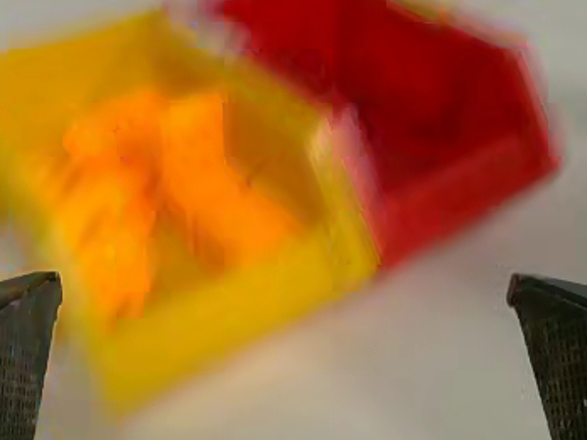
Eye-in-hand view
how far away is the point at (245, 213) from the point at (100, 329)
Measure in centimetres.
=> 9.0 centimetres
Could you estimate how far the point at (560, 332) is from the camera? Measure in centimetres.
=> 9.3 centimetres
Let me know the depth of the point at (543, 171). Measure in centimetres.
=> 31.4 centimetres
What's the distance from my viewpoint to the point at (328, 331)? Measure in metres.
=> 0.273 metres
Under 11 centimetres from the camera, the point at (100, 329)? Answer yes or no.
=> No
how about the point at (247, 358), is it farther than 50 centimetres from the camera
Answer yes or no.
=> No
